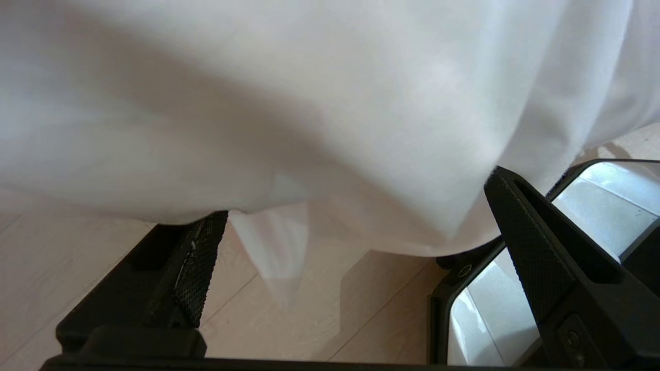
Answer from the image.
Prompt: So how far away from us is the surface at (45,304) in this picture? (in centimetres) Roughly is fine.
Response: 59cm

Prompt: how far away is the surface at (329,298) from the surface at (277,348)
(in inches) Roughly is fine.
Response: 5in

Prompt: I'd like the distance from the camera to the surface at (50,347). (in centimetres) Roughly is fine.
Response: 58cm

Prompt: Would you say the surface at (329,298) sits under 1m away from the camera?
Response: Yes

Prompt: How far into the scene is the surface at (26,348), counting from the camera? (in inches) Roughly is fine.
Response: 23in

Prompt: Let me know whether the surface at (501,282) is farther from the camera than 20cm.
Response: Yes

